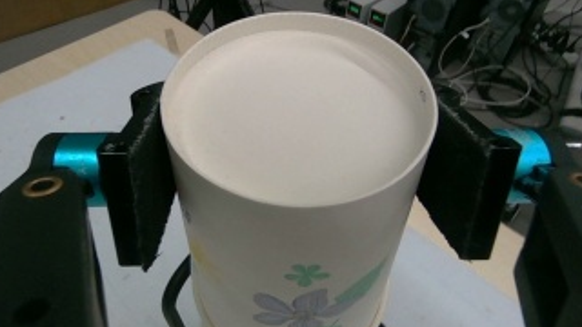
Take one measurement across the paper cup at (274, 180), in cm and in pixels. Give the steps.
Actual span ≈ 5.0 cm
Edges: (177, 180), (417, 180)
Span in pixels = 417 − 177 = 240 px
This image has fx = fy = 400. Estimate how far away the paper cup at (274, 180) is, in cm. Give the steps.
Distance = focal length × actual span ÷ span in pixels = 400 × 5.0 ÷ 240 = 8.3 cm
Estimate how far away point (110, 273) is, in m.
0.304
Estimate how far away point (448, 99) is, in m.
0.095
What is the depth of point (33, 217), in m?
0.062
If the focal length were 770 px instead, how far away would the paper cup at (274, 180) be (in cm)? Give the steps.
Distance = focal length × actual span ÷ span in pixels = 770 × 5.0 ÷ 240 = 16.0 cm
